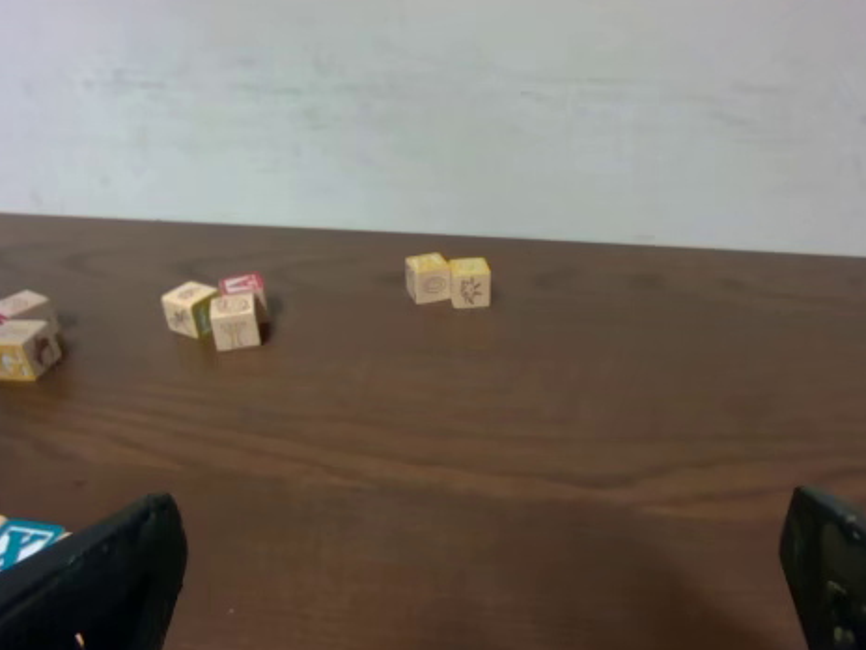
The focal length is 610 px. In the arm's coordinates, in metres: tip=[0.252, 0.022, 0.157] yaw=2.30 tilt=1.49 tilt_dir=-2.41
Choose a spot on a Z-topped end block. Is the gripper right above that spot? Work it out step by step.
Z-topped end block: at (17, 350)
Going straight down, the gripper lands: below the image
Offset right in the image ~ -0.298 m
Offset up in the image ~ 0.262 m
Image right, in the arm's axes = (cos(yaw), sin(yaw)) = (cos(2.30), sin(2.30)) = (-0.666, 0.746)
Image up, in the arm's axes = (-sin(yaw), cos(yaw)) = (-0.746, -0.666)
Move = offset right * image right + offset up * image up = -0.298 * (-0.666, 0.746) + 0.262 * (-0.746, -0.666) = (0.003, -0.397) m
New position = tip + move = (0.252, 0.022) + (0.003, -0.397) = (0.255, -0.375) m
Length of the move = sqrt(0.003**2 + (-0.397)**2) = 0.397 m
Lined up (within 0.02 m)? 0.397 >= 0.02, so no
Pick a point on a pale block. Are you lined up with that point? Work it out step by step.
Pale block: at (428, 273)
Going straight down, the gripper lands: below the image
Offset right in the image ~ -0.038 m
Offset up in the image ~ 0.373 m
Image right, in the arm's axes = (cos(yaw), sin(yaw)) = (cos(2.30), sin(2.30)) = (-0.666, 0.746)
Image up, in the arm's axes = (-sin(yaw), cos(yaw)) = (-0.746, -0.666)
Move = offset right * image right + offset up * image up = -0.038 * (-0.666, 0.746) + 0.373 * (-0.746, -0.666) = (-0.253, -0.277) m
New position = tip + move = (0.252, 0.022) + (-0.253, -0.277) = (-0.001, -0.255) m
Length of the move = sqrt((-0.253)**2 + (-0.277)**2) = 0.375 m
Lined up (within 0.02 m)? 0.375 >= 0.02, so no
